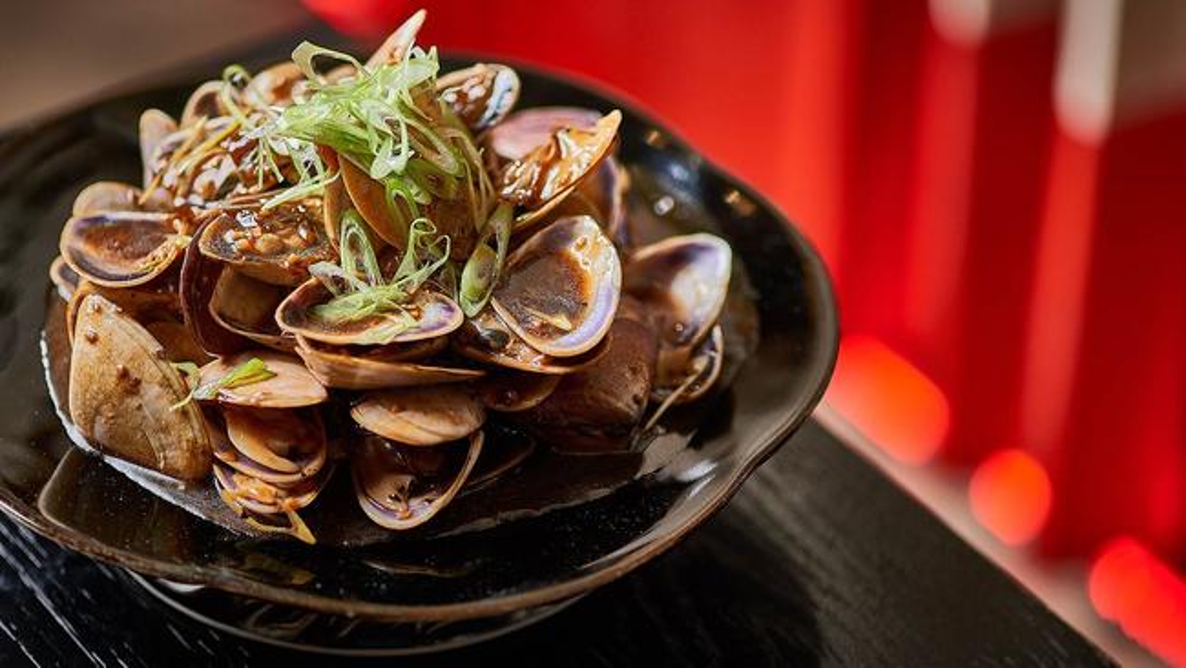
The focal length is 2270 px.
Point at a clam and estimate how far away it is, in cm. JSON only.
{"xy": [378, 365], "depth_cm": 60.4}
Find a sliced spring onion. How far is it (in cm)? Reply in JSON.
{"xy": [486, 261], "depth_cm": 64.8}
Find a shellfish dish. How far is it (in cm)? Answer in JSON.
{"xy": [378, 296], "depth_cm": 62.5}
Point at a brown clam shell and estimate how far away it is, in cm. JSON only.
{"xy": [134, 395], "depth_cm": 62.4}
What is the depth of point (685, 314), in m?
0.694
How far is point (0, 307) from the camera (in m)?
0.689
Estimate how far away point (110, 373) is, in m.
0.624
